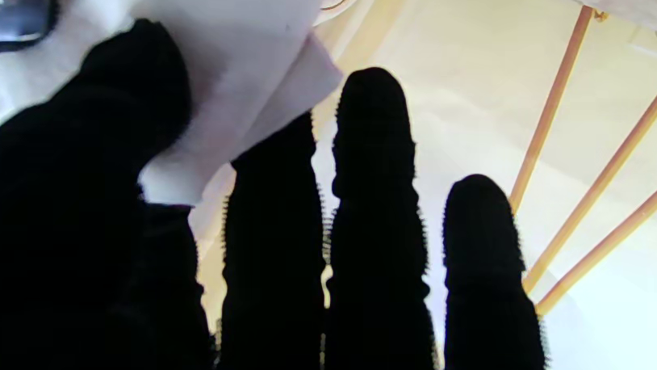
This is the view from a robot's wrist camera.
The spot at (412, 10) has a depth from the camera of 22.0 inches.
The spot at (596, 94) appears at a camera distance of 18.8 inches.
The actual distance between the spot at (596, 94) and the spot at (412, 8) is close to 8.6 inches.
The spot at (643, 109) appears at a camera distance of 18.1 inches.
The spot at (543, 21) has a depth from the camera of 19.5 inches.
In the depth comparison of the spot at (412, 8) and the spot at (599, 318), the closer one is the spot at (599, 318).
